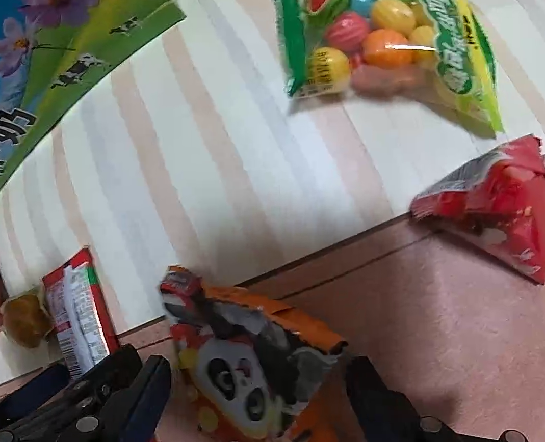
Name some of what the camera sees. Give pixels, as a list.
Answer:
- red triangular packet (494,208)
- crumpled panda packet (254,376)
- gumball bag (387,39)

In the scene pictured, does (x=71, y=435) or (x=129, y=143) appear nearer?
(x=71, y=435)

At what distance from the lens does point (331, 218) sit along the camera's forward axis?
13.7 centimetres

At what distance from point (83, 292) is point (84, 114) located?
11.5cm

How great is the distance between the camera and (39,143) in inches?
6.97

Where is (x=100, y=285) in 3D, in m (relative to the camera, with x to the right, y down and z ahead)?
(-0.104, 0.035, 0.161)

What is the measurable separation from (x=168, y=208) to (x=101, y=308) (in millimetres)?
79

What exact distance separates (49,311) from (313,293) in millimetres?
187

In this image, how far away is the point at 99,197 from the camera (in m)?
0.157

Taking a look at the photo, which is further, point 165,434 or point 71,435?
point 165,434

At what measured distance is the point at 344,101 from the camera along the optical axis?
0.138m

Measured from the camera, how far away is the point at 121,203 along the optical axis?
15.3cm

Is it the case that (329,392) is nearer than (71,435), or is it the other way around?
(71,435)

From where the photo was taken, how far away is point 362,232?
0.135 meters

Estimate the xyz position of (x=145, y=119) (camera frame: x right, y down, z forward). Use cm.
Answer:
(-6.8, -5.8, 15.2)

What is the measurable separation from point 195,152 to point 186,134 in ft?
0.038

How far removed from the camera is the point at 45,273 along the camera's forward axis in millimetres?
172

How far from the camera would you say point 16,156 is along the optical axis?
0.562 feet
